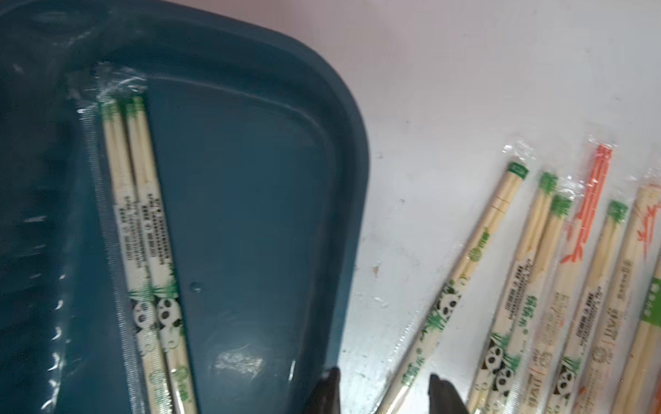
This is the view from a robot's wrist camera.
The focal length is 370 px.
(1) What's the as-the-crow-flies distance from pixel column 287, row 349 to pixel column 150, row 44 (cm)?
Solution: 16.7
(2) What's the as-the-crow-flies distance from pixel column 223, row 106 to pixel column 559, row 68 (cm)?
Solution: 19.7
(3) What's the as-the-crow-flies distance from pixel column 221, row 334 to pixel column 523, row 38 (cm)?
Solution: 23.9
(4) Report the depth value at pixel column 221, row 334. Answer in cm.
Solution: 22.2
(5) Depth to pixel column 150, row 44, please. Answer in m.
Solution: 0.192
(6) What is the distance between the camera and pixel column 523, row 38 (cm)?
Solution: 20.1
